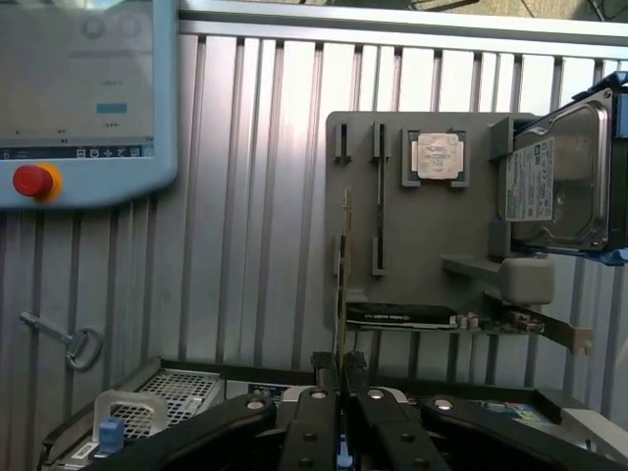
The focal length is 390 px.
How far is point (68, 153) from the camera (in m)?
0.361
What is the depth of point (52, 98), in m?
0.363
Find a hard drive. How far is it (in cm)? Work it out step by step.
Pixel: (561, 201)
Endpoints: (562, 108), (562, 250)
Span in pixels = 250 - 108 = 142 px
Physical span ≈ 10.3 cm
Depth = focal length * physical span / span in pixels = 390 * 10.3 / 142 = 28.3 cm
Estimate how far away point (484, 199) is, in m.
0.377
